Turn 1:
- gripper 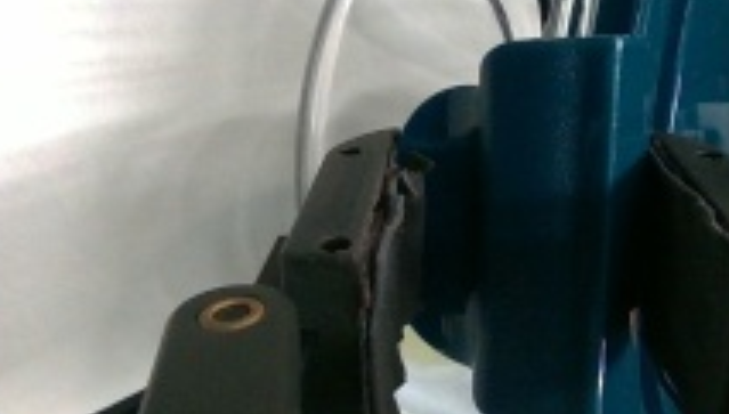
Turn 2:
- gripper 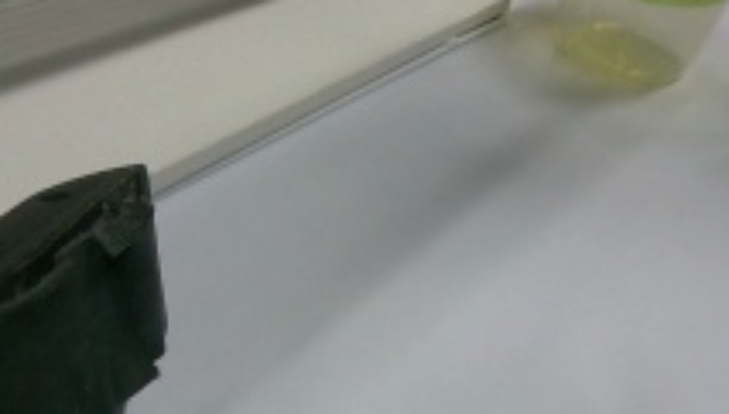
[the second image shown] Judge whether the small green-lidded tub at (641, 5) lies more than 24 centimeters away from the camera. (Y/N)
Y
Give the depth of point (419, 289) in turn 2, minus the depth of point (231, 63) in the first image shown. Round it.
-20 centimeters
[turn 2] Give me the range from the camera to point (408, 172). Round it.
About 31 centimeters
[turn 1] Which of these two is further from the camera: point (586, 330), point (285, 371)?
Point (586, 330)
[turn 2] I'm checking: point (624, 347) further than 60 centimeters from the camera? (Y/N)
N
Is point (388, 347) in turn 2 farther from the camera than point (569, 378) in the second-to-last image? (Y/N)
Y
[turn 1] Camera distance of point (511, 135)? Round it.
About 9 centimeters
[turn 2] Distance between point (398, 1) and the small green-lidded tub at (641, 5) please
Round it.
About 13 centimeters
